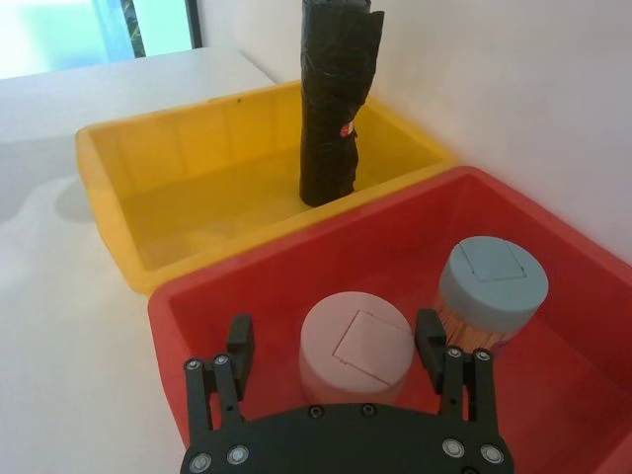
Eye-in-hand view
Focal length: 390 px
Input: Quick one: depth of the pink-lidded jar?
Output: ~16.0 cm
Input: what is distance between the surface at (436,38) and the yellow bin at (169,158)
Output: ~24.2 cm
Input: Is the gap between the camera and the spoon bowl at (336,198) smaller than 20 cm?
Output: not found
